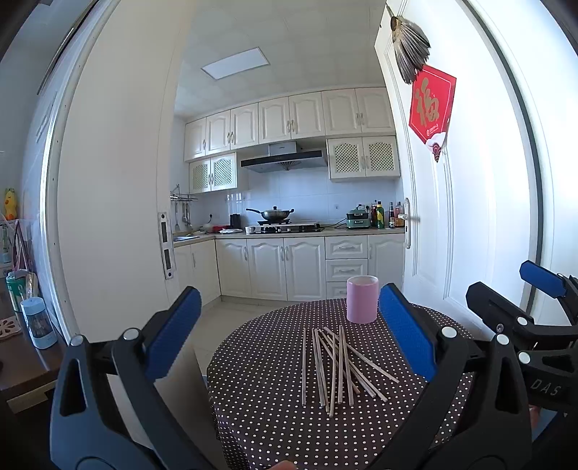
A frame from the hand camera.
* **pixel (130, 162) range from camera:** 47.1 centimeters
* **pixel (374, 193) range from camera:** 242.8 centimeters
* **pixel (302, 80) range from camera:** 192.3 centimeters
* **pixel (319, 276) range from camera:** 215.8 centimeters
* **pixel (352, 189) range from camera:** 248.7 centimeters
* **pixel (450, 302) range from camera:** 57.3 centimeters
